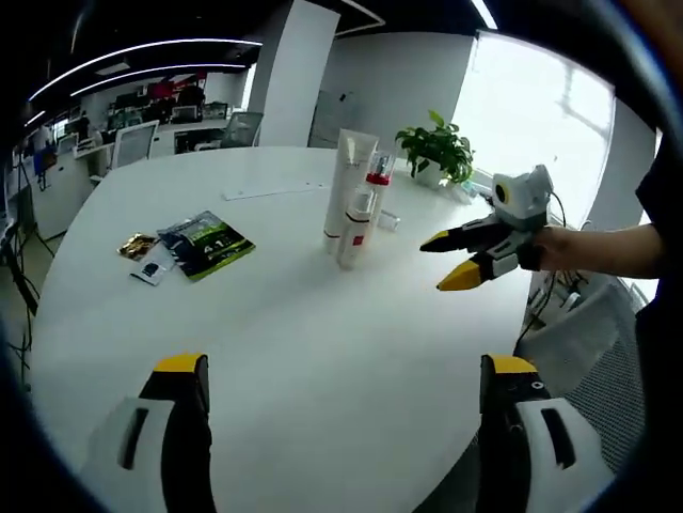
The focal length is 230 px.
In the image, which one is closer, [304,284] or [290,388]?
[290,388]

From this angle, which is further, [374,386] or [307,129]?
[307,129]

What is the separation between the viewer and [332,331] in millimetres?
237

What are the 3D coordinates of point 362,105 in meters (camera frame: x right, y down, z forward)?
(0.233, -2.164, 2.721)

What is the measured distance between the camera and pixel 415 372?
0.21 meters

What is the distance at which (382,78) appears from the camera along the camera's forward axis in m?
2.37

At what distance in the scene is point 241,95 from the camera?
13.329 feet

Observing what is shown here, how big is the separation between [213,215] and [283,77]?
2714 mm

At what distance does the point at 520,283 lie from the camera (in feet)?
1.41

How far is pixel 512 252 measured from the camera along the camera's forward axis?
19.9 centimetres

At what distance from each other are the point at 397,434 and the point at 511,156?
2526 millimetres

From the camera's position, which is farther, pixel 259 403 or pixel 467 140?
pixel 467 140

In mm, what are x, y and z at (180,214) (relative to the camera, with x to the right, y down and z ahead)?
(-319, -81, 346)

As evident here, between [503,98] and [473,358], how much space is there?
103.19 inches

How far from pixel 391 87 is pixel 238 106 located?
12.952 ft

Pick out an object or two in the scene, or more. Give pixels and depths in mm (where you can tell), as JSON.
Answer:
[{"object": "round white table", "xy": [320, 354], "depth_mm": 210}, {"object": "small white pump bottle", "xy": [351, 230], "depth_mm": 296}, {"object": "dark green packet", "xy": [208, 244], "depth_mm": 297}, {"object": "tall white tube", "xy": [344, 182], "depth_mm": 289}, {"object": "chair", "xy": [581, 341]}, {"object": "potted plant", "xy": [440, 154], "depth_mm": 865}]

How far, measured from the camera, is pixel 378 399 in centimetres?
18.0

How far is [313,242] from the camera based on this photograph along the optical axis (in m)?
0.37
